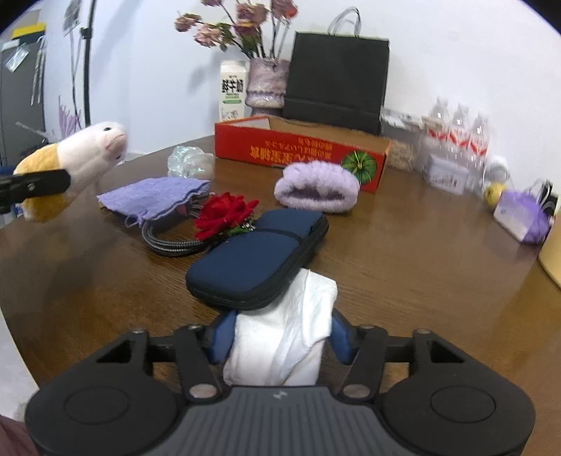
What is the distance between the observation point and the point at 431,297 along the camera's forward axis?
8.29 inches

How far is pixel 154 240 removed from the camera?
0.223 m

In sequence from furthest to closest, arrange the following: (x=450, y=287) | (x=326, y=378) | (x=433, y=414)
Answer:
(x=450, y=287) → (x=326, y=378) → (x=433, y=414)

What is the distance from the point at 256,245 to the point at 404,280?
0.473ft

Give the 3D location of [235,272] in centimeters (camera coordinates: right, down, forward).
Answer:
(-2.9, 1.3, 16.2)

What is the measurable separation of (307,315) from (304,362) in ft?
0.081

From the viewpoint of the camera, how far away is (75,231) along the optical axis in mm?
246

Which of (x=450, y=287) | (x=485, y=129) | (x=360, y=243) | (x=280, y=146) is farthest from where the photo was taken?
(x=485, y=129)

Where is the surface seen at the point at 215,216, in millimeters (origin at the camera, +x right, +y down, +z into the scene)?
(-56, -30, 209)

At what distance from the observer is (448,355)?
0.228 ft

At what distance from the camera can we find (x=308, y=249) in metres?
0.200

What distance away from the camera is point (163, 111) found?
89.8 centimetres

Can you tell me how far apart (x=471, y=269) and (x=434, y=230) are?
0.089 metres

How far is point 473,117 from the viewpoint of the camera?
48.9 centimetres

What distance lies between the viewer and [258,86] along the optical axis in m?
0.593

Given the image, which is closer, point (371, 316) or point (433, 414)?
point (433, 414)

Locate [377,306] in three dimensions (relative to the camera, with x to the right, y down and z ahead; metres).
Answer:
(0.077, 0.044, 0.199)

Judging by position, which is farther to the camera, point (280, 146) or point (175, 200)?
point (280, 146)

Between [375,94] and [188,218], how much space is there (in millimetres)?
509

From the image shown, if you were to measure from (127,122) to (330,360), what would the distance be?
1.372 m

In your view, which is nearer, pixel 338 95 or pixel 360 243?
pixel 360 243

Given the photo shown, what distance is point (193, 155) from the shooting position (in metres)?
0.321

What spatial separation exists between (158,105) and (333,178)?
3.309 feet
